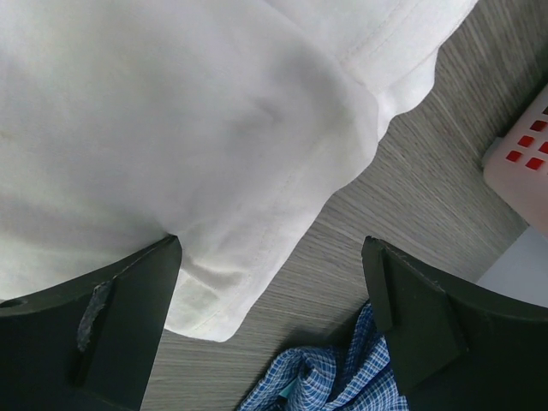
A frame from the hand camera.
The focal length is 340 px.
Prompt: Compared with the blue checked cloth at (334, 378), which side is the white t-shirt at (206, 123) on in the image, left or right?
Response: Left

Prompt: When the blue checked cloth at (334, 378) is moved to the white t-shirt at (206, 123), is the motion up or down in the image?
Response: Up

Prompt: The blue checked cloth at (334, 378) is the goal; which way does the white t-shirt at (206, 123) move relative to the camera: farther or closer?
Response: Farther

